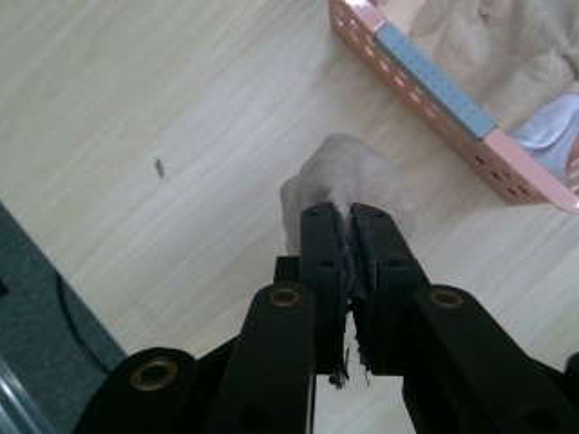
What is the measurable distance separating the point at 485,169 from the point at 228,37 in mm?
212

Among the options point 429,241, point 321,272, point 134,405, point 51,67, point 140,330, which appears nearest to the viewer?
point 134,405

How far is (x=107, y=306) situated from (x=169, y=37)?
0.695 ft

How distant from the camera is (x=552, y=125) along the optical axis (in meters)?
0.254

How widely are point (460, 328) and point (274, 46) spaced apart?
0.280 meters

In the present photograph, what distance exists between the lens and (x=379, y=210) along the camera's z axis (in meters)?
0.117

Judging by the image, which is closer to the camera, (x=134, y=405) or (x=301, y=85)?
(x=134, y=405)

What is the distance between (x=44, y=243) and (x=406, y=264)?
313 mm

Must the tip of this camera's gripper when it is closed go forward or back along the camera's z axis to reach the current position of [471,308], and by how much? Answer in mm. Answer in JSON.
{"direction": "back", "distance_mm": 43}

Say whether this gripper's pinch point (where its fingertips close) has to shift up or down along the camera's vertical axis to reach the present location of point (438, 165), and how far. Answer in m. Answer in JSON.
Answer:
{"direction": "up", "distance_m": 0.045}

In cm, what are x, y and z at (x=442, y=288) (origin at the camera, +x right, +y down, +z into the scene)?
(3.0, 1.4, 7.6)

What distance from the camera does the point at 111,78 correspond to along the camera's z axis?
0.312 meters

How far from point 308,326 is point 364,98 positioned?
252 mm

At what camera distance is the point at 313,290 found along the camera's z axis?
8.1 centimetres

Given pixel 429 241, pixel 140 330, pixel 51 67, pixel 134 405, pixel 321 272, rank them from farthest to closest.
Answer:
1. pixel 51 67
2. pixel 140 330
3. pixel 429 241
4. pixel 321 272
5. pixel 134 405

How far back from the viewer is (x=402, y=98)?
0.281 meters

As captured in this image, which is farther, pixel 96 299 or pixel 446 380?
pixel 96 299

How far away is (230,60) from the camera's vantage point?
0.990 feet

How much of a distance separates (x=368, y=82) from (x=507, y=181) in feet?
0.396

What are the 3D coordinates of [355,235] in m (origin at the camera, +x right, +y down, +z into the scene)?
(0.019, 0.005, 0.109)

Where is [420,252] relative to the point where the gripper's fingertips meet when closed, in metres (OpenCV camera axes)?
(0.079, 0.018, 0.164)

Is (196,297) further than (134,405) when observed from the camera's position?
Yes

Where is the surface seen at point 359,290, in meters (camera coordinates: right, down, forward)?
(0.016, 0.017, 0.088)

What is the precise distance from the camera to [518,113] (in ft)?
0.710

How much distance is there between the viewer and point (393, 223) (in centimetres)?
10.4

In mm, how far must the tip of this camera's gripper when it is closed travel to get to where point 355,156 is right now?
58

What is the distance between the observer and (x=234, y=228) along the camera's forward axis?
0.293m
